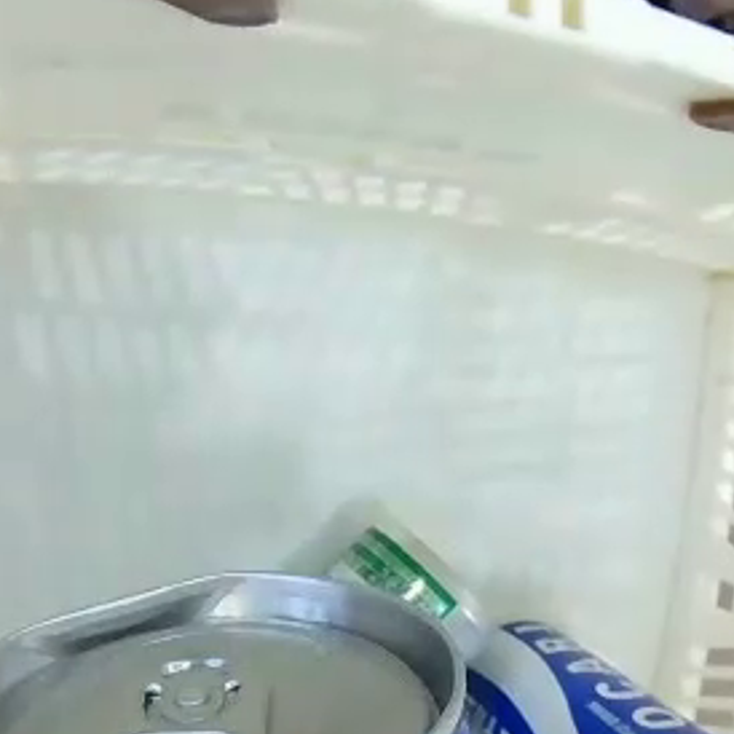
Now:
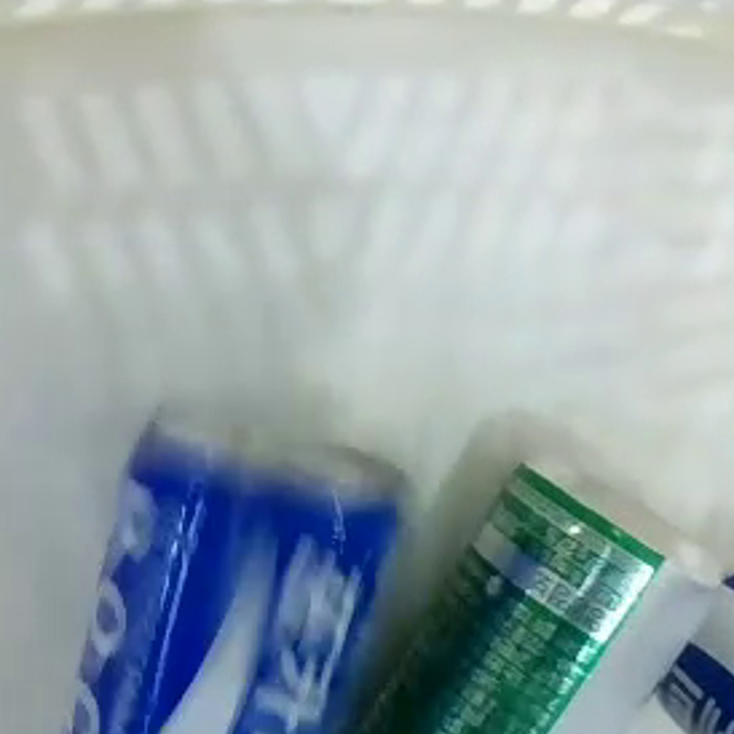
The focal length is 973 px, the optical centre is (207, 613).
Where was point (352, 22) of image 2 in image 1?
[253, 206]
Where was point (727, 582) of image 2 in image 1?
[502, 627]
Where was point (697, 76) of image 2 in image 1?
[497, 255]
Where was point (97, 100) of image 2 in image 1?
[79, 241]
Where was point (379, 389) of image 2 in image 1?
[245, 458]
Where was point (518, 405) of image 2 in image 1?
[344, 479]
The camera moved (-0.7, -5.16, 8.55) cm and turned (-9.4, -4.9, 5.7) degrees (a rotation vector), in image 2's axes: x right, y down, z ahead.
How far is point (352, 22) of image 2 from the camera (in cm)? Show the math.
In image 1: (253, 206)
Lens distortion: too large to triangulate
Estimated depth: about 17.1 cm
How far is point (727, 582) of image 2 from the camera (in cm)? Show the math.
In image 1: (502, 627)
Lens distortion: too large to triangulate
Estimated depth: about 22.8 cm
